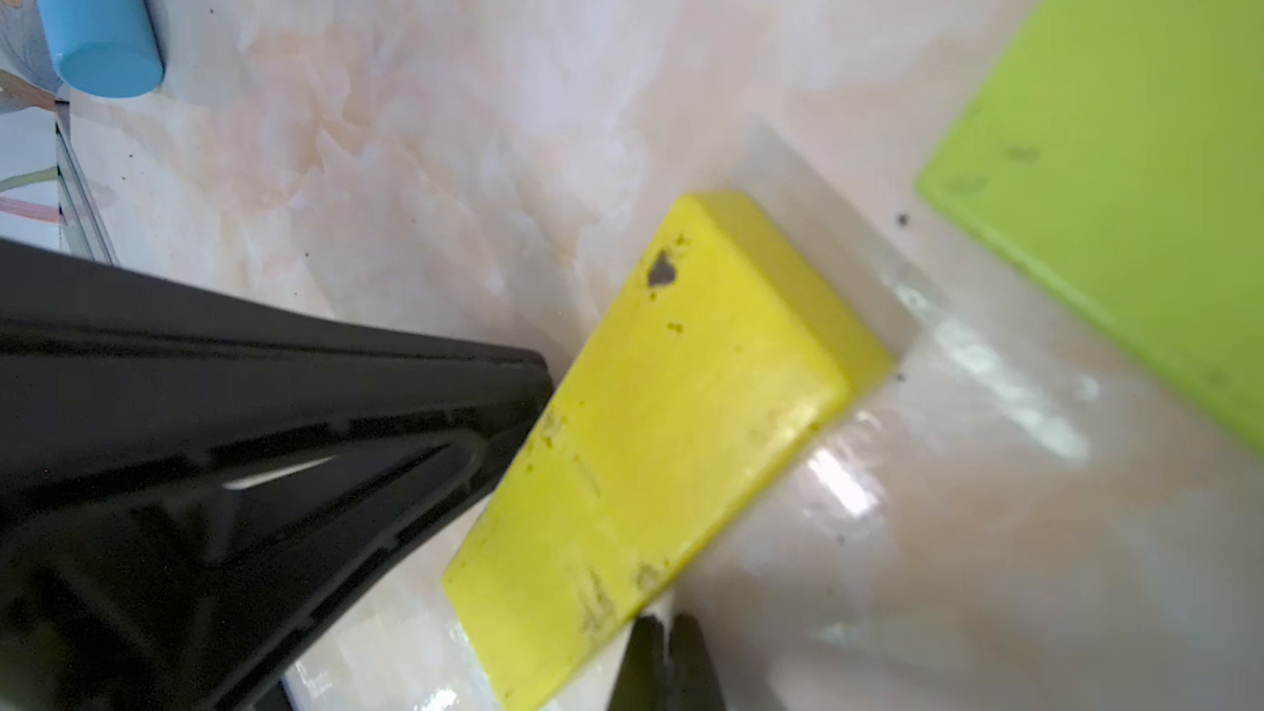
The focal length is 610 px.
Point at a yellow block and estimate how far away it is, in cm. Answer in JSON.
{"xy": [728, 352], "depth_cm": 6.4}
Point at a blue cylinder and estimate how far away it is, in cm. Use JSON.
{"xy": [101, 43], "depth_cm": 20.9}
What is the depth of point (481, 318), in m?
0.12
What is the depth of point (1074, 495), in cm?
6.1
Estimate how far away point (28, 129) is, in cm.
38.3
